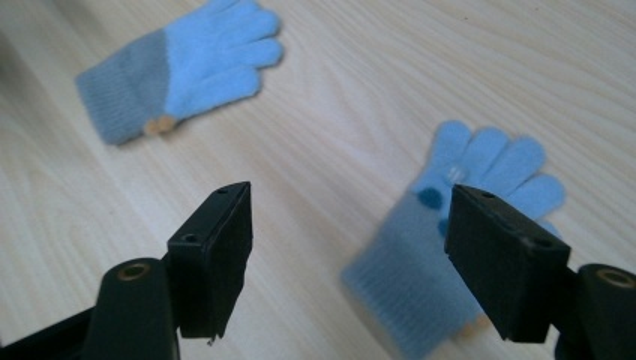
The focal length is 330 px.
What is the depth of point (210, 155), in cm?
20.6
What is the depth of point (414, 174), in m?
0.192
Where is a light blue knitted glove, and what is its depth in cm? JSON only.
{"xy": [183, 71], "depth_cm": 21.4}
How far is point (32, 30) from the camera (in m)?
0.249
